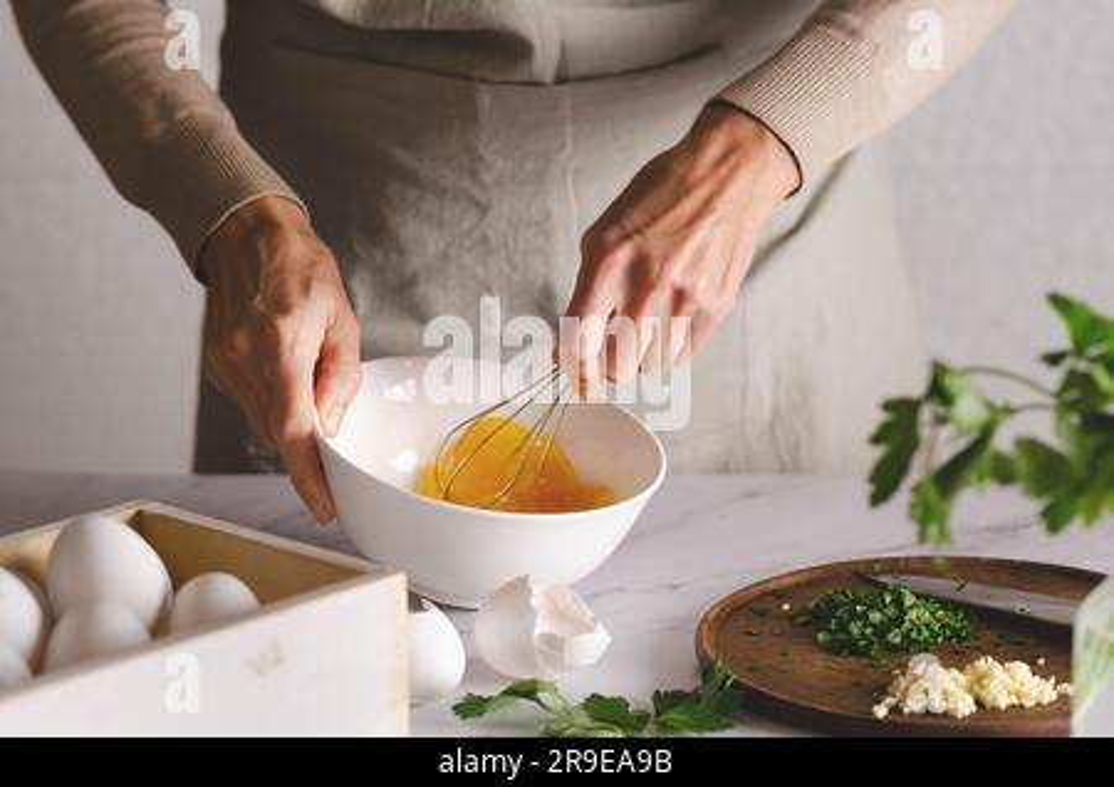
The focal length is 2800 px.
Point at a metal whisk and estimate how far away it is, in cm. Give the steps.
Pixel: (523, 446)
Edges: (439, 491), (570, 387)
Size in the image = √((570 - 439)² + (491 - 387)²) = 167 px
True size ≈ 9.5 cm
Depth = focal length × true size / size in the image = 2800 × 9.5 / 167 = 159.3 cm
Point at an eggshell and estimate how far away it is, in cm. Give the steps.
Pixel: (538, 629)
Edges: (476, 624), (610, 639)
Size in the image = √((610 - 476)² + (639 - 624)²) = 135 px
True size ≈ 6.7 cm
Depth = focal length × true size / size in the image = 2800 × 6.7 / 135 = 139.0 cm
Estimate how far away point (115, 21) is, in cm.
175.6
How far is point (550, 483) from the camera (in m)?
1.590
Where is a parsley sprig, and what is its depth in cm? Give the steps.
Pixel: (617, 709)
Edges: (454, 709), (738, 706)
Size in the image = √((738 - 454)² + (709 - 706)²) = 284 px
True size ≈ 13.7 cm
Depth = focal length × true size / size in the image = 2800 × 13.7 / 284 = 135.1 cm
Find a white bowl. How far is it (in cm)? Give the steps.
Pixel: (461, 530)
Edges: (325, 466), (639, 511)
Size in the image = √((639 - 325)² + (511 - 466)²) = 317 px
True size ≈ 16.8 cm
Depth = focal length × true size / size in the image = 2800 × 16.8 / 317 = 148.4 cm
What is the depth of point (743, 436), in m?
1.913
